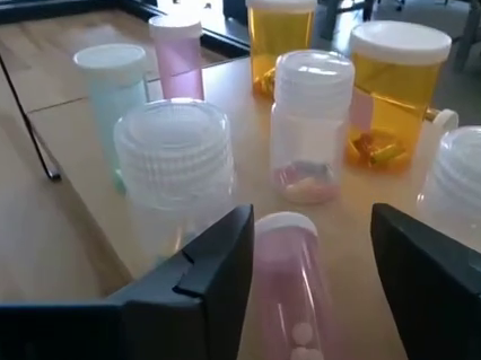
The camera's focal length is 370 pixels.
1. If the robot's rightward approach in the camera view was meant to end in line with the pink bottle near (174, 28), which error did it make, stopped short or overshot?
overshot
2. For the pink bottle near (174, 28) to have a larger x coordinate than the white cap near (398, 43), which way must the x-axis increase across the image: left or right?
left
3. Suppose a toy car drives from the white cap near (398, 43) straight to the photo's left side. Does it have to cross the middle of the photo?
yes
